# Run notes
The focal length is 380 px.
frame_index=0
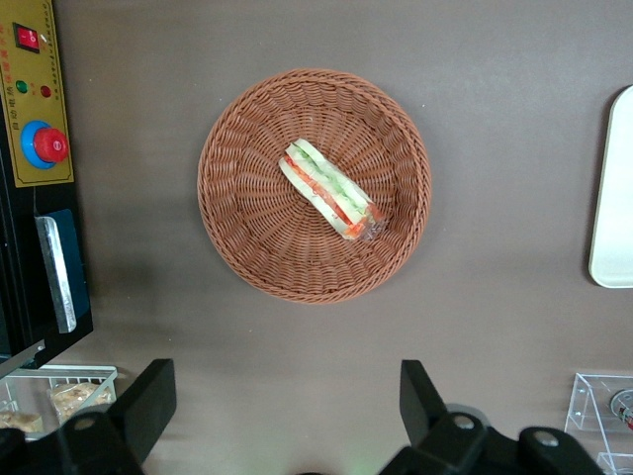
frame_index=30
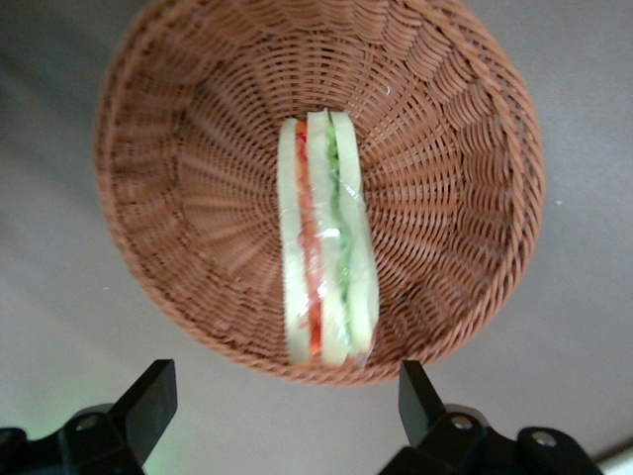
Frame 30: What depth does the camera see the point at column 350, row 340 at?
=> The camera is 8.1 inches from the point at column 350, row 340.
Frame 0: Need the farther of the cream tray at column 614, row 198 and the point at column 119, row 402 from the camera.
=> I'd go with the cream tray at column 614, row 198.
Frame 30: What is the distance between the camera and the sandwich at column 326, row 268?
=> 8.3 inches from the camera.
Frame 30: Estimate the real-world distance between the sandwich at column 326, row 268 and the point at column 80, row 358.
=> approx 15.2 inches
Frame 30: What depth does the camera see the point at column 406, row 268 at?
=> Its depth is about 11.7 inches.
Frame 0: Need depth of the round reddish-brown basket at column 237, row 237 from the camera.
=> About 20.9 inches.
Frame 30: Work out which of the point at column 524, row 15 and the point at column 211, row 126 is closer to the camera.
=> That would be the point at column 524, row 15.
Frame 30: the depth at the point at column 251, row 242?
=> Approximately 12.4 inches.
